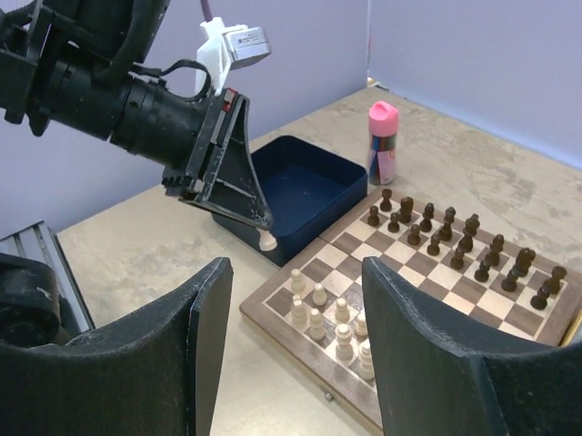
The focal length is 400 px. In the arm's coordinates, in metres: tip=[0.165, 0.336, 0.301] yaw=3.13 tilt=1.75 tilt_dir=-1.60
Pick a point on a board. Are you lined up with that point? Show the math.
Board: at (328, 262)
Spot straight below the gripper: below the image
Error right in the image ≈ 0.010 m
Error up in the image ≈ 0.238 m
Image right, in the arm's axes = (cos(yaw), sin(yaw)) = (cos(3.13), sin(3.13)) = (-1.000, 0.012)
Image up, in the arm's axes = (-sin(yaw), cos(yaw)) = (-0.012, -1.000)
Move = error right × image right + error up × image up = 0.010 × (-1.000, 0.012) + 0.238 × (-0.012, -1.000) = (-0.013, -0.238) m
Target = tip + move = (0.165, 0.336) + (-0.013, -0.238) = (0.152, 0.098) m
Length of the move = √((-0.013)² + (-0.238)²) = 0.238 m
Lined up (within 0.02 m)? 0.238 ≥ 0.02, so no
